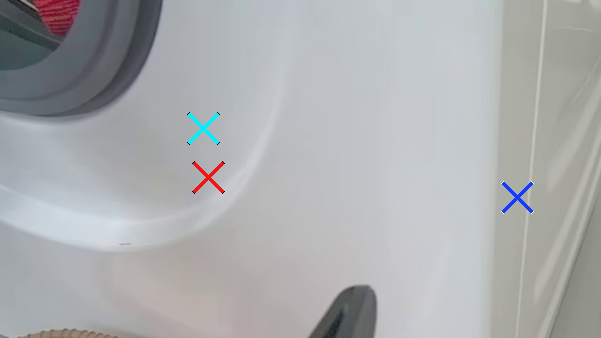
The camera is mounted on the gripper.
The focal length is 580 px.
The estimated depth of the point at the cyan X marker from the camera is 284 mm.
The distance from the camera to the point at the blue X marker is 214 mm.
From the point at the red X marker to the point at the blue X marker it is 154 mm.
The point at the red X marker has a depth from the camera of 302 mm.
